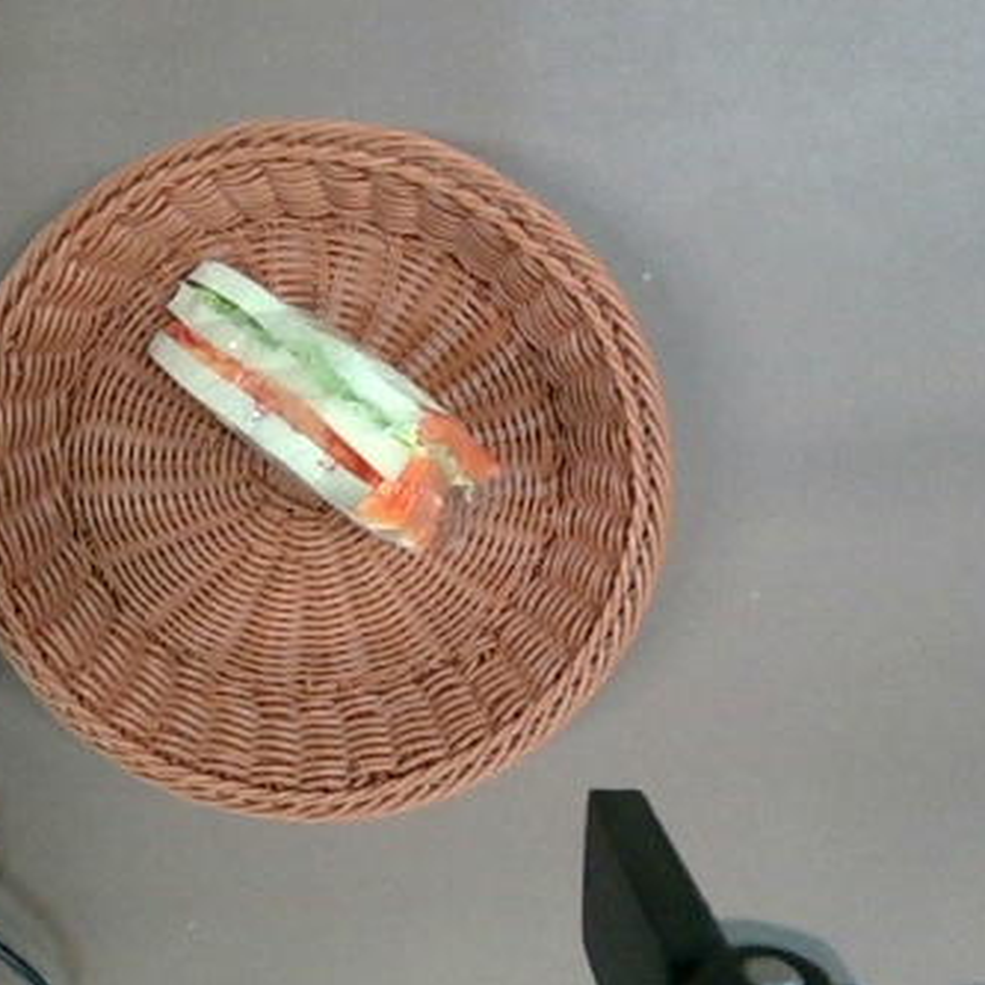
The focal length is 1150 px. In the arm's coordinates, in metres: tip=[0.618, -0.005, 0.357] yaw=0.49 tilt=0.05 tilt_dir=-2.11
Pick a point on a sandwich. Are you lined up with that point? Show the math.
Sandwich: pixel (309, 400)
Where the gripper would land: (334, 457)
Gap right in the image ≈ -0.009 m
Gap up in the image ≈ 0.016 m
Image right, in the arm's axes = (cos(yaw), sin(yaw)) = (cos(0.49), sin(0.49)) = (0.882, 0.471)
Image up, in the arm's axes = (-sin(yaw), cos(yaw)) = (-0.471, 0.882)
Move = gap right · image right + gap up · image up = -0.009 · (0.882, 0.471) + 0.016 · (-0.471, 0.882) = (-0.015, 0.010) m
Goal = tip + move = (0.618, -0.005) + (-0.015, 0.010) = (0.603, 0.005) m
Length of the move = √((-0.015)² + 0.010²) = 0.018 m
Lined up (within 0.02 m)? 0.018 < 0.02, so yes
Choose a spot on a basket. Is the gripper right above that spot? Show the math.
Basket: pixel (128, 661)
Where the gripper would land: (334, 457)
Gap right in the image ≈ -0.099 m
Gap up in the image ≈ -0.116 m
Image right, in the arm's axes = (cos(yaw), sin(yaw)) = (cos(0.49), sin(0.49)) = (0.882, 0.471)
Image up, in the arm's axes = (-sin(yaw), cos(yaw)) = (-0.471, 0.882)
Move = gap right · image right + gap up · image up = -0.099 · (0.882, 0.471) + (-0.116) · (-0.471, 0.882) = (-0.033, -0.149) m
Goal = tip + move = (0.618, -0.005) + (-0.033, -0.149) = (0.585, -0.154) m
Length of the move = √((-0.033)² + (-0.149)²) = 0.153 m
Lined up (within 0.02 m)? 0.153 ≥ 0.02, so no
